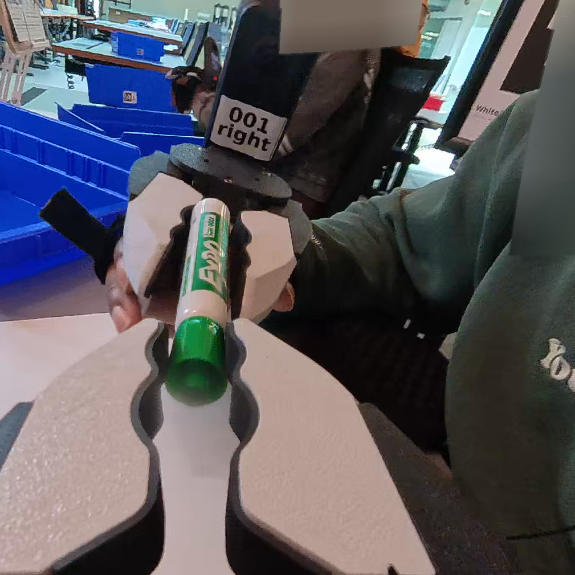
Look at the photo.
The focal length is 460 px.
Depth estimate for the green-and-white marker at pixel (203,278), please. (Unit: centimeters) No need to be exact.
15 cm
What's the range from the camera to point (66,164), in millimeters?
501 mm
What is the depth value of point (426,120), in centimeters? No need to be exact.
385 cm
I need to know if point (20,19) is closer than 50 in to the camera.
yes
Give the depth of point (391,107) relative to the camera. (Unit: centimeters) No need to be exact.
117 cm
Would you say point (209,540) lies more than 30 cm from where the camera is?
no
